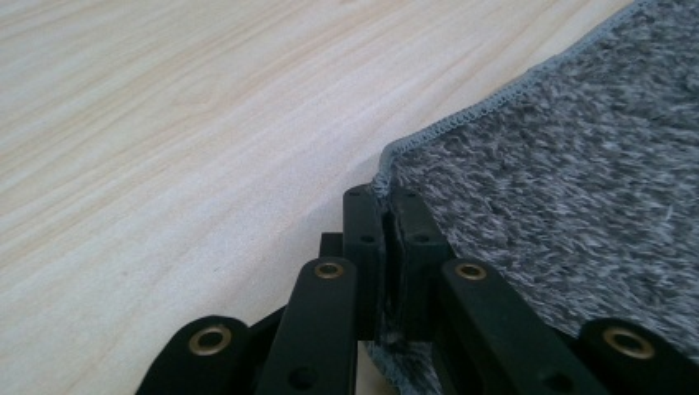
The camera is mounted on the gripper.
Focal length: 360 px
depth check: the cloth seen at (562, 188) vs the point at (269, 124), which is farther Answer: The farther one is the point at (269, 124).
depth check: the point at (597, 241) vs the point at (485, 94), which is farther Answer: The farther one is the point at (485, 94).
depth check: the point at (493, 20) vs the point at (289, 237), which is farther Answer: The farther one is the point at (493, 20).
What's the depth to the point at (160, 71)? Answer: Somewhere near 5.7 inches.
